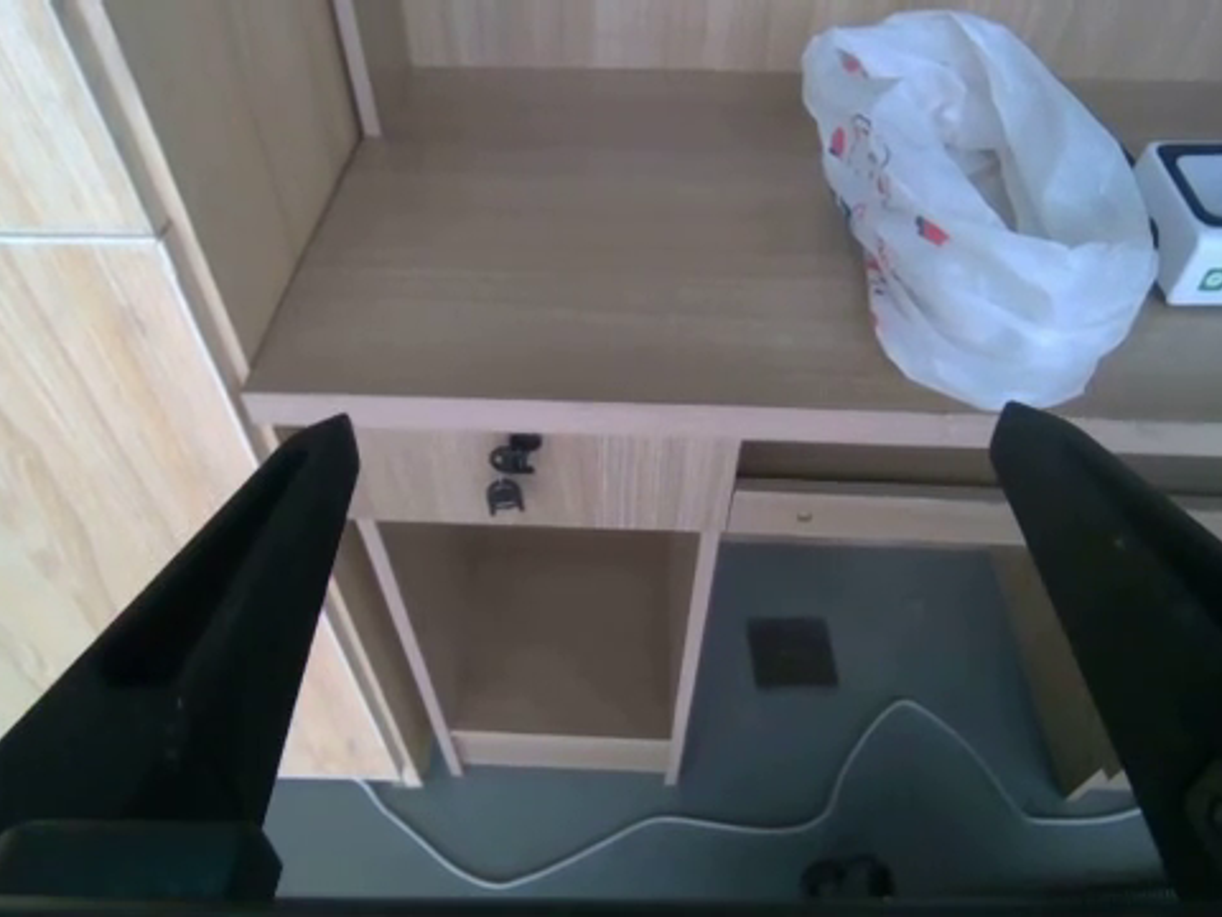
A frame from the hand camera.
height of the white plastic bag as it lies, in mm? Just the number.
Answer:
130
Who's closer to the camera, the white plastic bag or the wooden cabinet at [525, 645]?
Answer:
white plastic bag
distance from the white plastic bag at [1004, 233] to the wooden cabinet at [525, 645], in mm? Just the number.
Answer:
734
